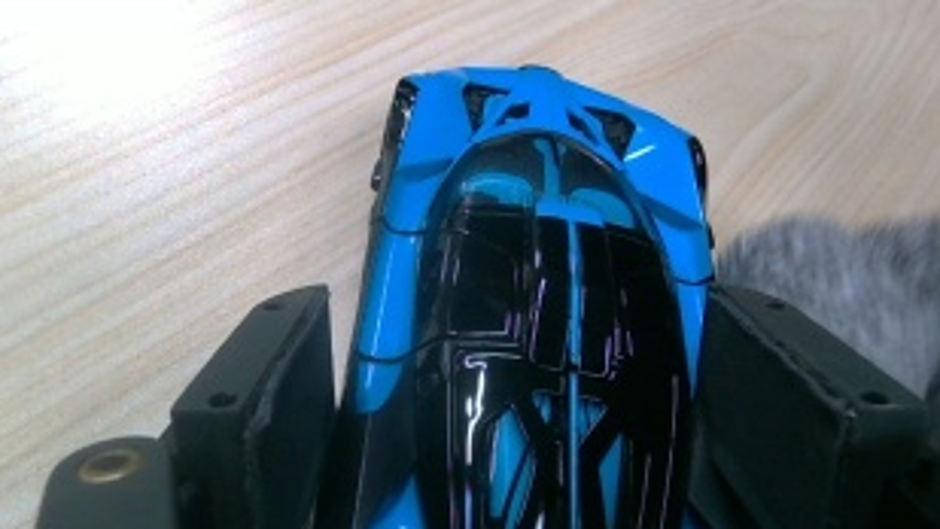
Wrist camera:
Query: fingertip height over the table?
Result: 2 centimeters
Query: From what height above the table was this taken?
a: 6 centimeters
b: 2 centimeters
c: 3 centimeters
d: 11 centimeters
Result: d: 11 centimeters
